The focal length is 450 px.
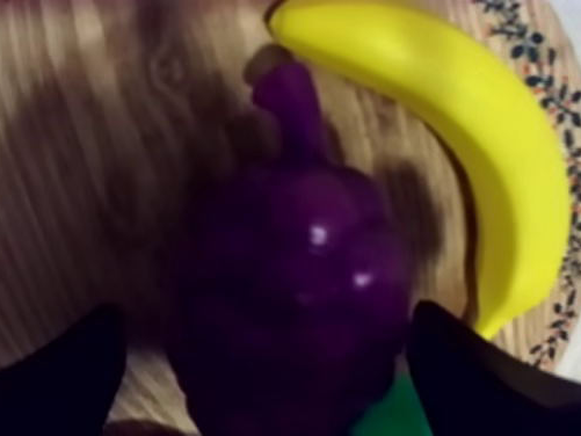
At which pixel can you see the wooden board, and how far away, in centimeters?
[31, 151], 10.7 centimeters

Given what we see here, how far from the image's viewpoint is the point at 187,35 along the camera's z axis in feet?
0.37

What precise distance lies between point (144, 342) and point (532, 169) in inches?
5.10

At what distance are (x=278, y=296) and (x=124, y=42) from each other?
78mm

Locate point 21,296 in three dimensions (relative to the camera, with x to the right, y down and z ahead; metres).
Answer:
(-0.081, 0.023, 0.116)

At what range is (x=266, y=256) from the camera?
8.6 centimetres

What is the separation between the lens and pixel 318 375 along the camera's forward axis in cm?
8.7

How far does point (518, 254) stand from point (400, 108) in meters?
0.06

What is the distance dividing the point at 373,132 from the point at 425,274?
57 mm

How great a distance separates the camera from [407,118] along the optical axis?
0.14m

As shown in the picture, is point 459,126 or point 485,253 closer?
point 459,126

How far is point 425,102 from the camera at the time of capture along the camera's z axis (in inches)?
4.46

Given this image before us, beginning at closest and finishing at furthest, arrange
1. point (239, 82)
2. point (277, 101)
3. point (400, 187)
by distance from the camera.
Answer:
point (277, 101), point (239, 82), point (400, 187)

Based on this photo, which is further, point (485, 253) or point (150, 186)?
point (485, 253)

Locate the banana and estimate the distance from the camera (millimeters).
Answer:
(463, 151), 126 millimeters

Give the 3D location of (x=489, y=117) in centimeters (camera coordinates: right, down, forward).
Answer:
(5.4, -2.7, 11.1)

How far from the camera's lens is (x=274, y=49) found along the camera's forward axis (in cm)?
11.9

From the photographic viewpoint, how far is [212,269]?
92 millimetres

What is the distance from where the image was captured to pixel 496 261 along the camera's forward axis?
0.474ft
